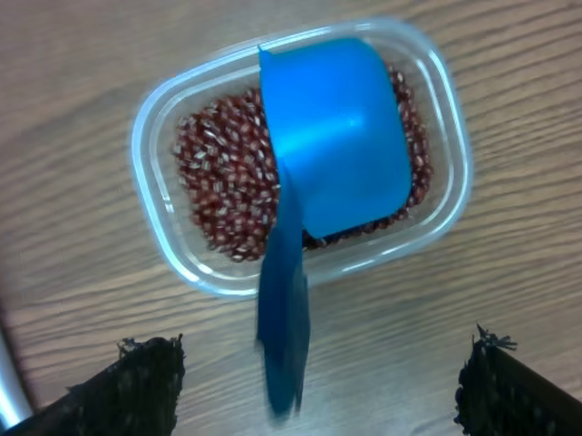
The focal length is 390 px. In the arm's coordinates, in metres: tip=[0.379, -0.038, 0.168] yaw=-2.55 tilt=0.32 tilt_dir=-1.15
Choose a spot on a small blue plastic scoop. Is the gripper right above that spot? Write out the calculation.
Small blue plastic scoop: at (326, 90)
Where the gripper would land: (317, 262)
Offset right in the image ≈ 0.002 m
Offset up in the image ≈ 0.075 m
Image right, in the arm's axes = (cos(yaw), sin(yaw)) = (cos(-2.55), sin(-2.55)) = (-0.830, -0.558)
Image up, in the arm's axes = (-sin(yaw), cos(yaw)) = (0.558, -0.830)
Move = offset right × image right + offset up × image up = 0.002 × (-0.830, -0.558) + 0.075 × (0.558, -0.830) = (0.040, -0.063) m
New position = tip + move = (0.379, -0.038) + (0.040, -0.063) = (0.419, -0.101) m
Length of the move = √(0.040² + (-0.063)²) = 0.075 m
Lined up (within 0.02 m)? 0.075 ≥ 0.02, so no
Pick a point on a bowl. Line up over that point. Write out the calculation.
Bowl: at (224, 76)
Where the gripper would land: (317, 262)
Offset right in the image ≈ -0.044 m
Offset up in the image ≈ 0.090 m
Image right, in the arm's axes = (cos(yaw), sin(yaw)) = (cos(-2.55), sin(-2.55)) = (-0.830, -0.558)
Image up, in the arm's axes = (-sin(yaw), cos(yaw)) = (0.558, -0.830)
Move = offset right × image right + offset up × image up = -0.044 × (-0.830, -0.558) + 0.090 × (0.558, -0.830) = (0.087, -0.050) m
New position = tip + move = (0.379, -0.038) + (0.087, -0.050) = (0.466, -0.088) m
Length of the move = √(0.087² + (-0.050)²) = 0.100 m
Lined up to begin with (within 0.02 m)? 0.100 ≥ 0.02, so no
